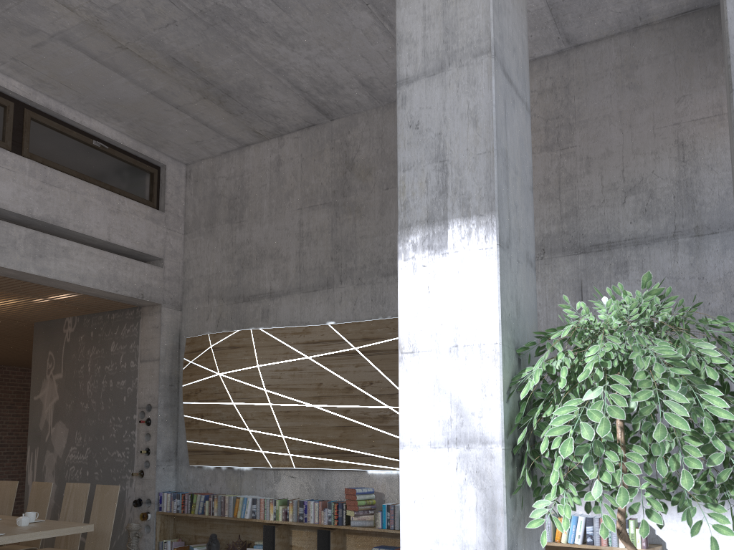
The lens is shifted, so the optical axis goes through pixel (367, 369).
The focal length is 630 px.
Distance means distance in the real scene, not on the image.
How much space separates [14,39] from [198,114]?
5.94 ft

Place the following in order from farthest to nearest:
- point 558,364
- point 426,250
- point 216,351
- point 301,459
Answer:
point 216,351
point 301,459
point 426,250
point 558,364

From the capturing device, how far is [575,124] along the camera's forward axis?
558cm

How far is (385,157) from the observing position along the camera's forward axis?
6538 millimetres

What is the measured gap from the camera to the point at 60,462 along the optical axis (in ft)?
27.0

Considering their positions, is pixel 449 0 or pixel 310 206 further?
pixel 310 206

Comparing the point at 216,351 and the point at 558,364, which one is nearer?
the point at 558,364

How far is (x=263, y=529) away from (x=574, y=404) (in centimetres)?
511

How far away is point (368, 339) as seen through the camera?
21.0ft

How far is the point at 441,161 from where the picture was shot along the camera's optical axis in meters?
2.39

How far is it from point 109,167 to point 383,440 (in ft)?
14.4

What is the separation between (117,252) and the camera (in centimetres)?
735

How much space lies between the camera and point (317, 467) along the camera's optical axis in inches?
257

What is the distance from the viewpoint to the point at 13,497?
6.83 metres

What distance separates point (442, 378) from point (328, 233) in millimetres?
4807

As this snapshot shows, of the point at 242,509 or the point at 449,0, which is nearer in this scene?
the point at 449,0

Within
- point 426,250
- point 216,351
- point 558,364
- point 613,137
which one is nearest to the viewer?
point 558,364

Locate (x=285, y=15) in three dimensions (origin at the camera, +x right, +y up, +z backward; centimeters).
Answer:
(-67, 294, -520)

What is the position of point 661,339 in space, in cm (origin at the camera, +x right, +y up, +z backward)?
(101, 10, -217)

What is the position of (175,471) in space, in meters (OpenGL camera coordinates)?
(-2.32, -1.23, -7.59)

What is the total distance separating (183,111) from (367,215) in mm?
2279

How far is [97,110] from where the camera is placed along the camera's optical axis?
670 cm

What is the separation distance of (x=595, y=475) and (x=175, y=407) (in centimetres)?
644
